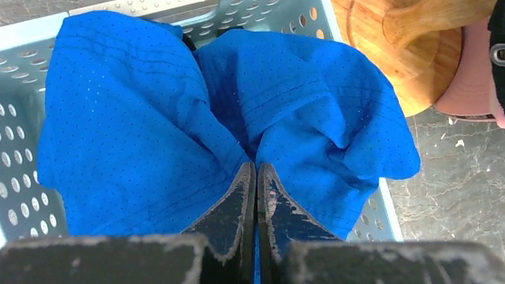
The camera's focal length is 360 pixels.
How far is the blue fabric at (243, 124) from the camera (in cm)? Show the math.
Actual size ~ 16.2 cm
Edge pixels: (45, 122), (407, 126)
Size in pixels = sqrt((407 - 45)**2 + (126 - 122)**2) = 362 px
Distance = focal length * actual size / size in pixels = 360 * 16.2 / 362 = 16.1 cm
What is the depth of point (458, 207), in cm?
35.0
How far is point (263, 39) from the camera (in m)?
0.170
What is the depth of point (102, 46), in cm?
15.8
